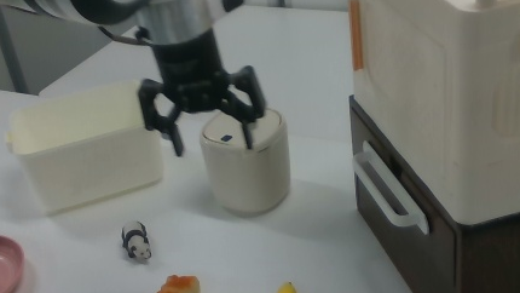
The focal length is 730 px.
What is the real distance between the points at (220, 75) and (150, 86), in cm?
8.9
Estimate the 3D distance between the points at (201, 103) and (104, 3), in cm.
21.5
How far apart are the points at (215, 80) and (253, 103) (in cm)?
5.1
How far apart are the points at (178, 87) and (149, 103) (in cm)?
4.3
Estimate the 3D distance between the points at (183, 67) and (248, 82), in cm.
7.9
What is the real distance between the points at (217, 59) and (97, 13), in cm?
17.7
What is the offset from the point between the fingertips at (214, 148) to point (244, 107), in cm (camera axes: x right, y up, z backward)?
3.9, 4.9, 3.3
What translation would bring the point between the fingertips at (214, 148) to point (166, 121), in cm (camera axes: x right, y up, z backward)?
-5.7, 3.1, 3.1
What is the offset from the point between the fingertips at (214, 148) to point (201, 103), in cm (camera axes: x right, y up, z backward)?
-1.3, 5.1, 5.2
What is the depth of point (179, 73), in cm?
81.7
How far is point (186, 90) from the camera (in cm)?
85.9
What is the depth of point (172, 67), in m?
0.81
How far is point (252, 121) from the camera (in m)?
0.88
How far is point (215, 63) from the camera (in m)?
0.83
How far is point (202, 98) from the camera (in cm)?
85.4
